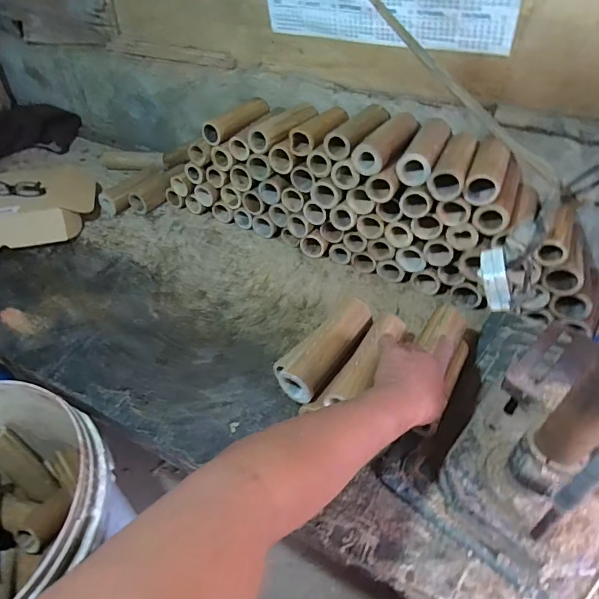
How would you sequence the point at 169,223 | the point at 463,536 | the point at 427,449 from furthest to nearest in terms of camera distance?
the point at 169,223 → the point at 427,449 → the point at 463,536

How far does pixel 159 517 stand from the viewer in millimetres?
289

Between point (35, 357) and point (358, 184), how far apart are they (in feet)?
2.11

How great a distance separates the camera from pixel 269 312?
816 millimetres

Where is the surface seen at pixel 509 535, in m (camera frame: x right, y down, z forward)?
(0.236, 0.268, 0.533)

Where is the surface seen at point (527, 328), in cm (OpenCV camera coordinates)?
(39.8, 4.7, 80.8)

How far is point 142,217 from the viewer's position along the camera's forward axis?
1.01m

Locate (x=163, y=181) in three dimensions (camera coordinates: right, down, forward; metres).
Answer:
(-0.346, -0.300, 1.063)

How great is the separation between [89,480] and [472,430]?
554mm

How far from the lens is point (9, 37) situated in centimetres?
121.5

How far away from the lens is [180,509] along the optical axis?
0.977 feet

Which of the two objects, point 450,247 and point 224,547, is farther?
point 450,247

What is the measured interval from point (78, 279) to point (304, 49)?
68.7cm

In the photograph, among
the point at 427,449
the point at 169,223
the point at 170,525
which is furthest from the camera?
the point at 169,223

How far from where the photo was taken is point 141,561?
250 mm

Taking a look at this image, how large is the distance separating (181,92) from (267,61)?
23.3cm

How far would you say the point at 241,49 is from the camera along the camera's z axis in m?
1.00

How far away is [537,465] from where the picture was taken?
50.4 centimetres

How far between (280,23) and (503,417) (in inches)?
33.21

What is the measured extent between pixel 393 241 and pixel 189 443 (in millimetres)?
510

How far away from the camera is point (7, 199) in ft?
3.09

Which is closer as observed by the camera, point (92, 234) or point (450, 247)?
point (450, 247)

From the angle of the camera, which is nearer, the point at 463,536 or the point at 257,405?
the point at 463,536
